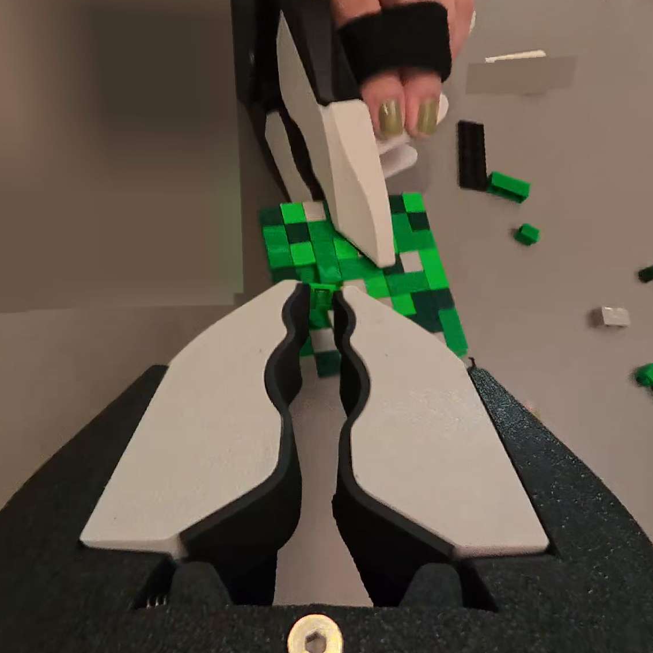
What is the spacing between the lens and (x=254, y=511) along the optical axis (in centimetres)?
6.7

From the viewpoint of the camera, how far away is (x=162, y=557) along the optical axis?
0.202 feet

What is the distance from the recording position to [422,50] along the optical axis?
16.2 cm

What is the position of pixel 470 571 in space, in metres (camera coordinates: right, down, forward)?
(0.019, 0.032, 0.061)

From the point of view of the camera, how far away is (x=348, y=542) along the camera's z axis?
7.6cm

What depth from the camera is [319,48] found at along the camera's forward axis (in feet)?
0.486

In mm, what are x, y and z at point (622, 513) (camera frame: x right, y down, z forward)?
(43, 27, 68)

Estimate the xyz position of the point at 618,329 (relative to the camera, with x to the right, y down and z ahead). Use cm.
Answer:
(16.6, 0.2, 26.6)

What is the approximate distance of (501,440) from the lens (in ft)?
0.260

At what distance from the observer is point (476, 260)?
0.862ft

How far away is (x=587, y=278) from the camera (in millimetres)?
273

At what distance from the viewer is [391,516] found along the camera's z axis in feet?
0.219
